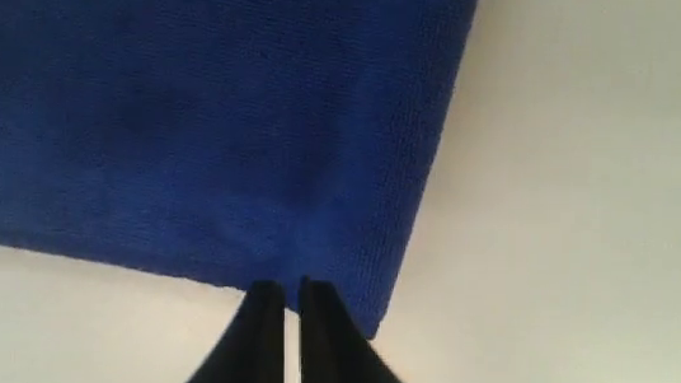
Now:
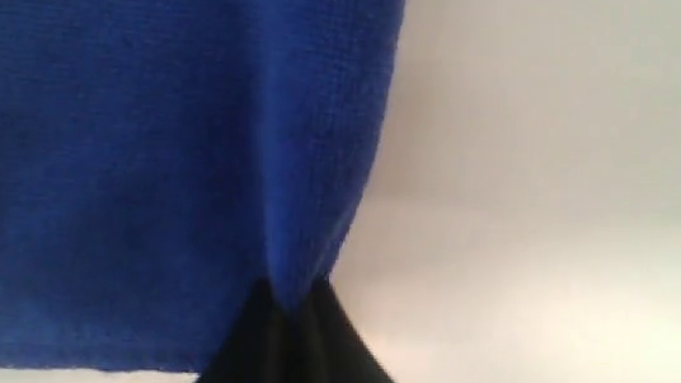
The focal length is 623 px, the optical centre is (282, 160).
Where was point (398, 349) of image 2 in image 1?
[427, 308]
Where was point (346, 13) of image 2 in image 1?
[420, 58]
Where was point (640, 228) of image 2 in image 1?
[618, 240]
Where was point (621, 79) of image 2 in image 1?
[613, 128]
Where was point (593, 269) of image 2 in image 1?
[580, 266]
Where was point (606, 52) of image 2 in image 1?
[604, 108]
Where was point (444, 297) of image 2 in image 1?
[465, 273]
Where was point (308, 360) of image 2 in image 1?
on the gripper
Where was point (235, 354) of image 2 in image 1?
on the gripper
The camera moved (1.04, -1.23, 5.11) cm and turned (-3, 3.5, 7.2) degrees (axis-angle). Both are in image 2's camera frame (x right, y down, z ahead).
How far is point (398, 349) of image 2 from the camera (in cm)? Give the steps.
In image 1: (427, 308)
Lens distortion: small
Corrected for the turn = (427, 308) rotated by (3, -3.5, -7.2) degrees = (401, 256)
Disparity in y = 256 - 349 = -93 px
Pixels from centre = 256 - 160 = 96 px
Depth = (focal length · move down - pixels from centre · move ahead) / disparity = (623 · (-1.23) - 96 · 5.11) / (-93) = (-766.29 - 490.56) / (-93) = -1256.85 / (-93) = 13.5 cm
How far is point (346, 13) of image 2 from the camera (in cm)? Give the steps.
In image 1: (420, 58)
Lens distortion: small
Corrected for the turn = (420, 58) rotated by (3, -3.5, -7.2) degrees = (366, 11)
Disparity in x = 366 - 346 = 20 px
Pixels from centre = 366 - 282 = 84 px
Depth = (focal length · move right - pixels from centre · move ahead) / disparity = (623 · 1.04 - 84 · 5.11) / 20 = (647.92 - 429.24) / 20 = 218.68 / 20 = 10.9 cm
